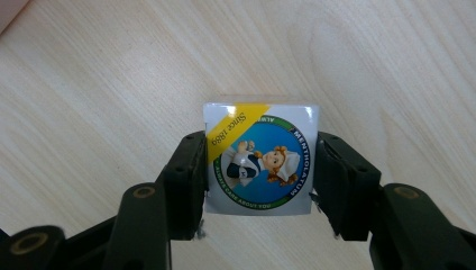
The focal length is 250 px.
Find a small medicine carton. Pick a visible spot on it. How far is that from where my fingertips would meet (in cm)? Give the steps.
Where the fingertips would meet: pixel (256, 149), depth ≈ 11.2 cm
Small medicine carton: pixel (262, 134), depth ≈ 9.1 cm
Ahead = object depth − fingertip depth = 9.1 − 11.2 = -2.1 cm
Right of the fingertips ≈ 0.0 cm
Down from the fingertips ≈ -0.7 cm
Straight-line distance = √(ahead² + right² + down²) = √((-2.1)² + 0.0² + (-0.7)²) = 2.2 cm
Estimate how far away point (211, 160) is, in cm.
9.5
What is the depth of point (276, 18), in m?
0.142
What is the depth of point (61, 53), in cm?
14.8
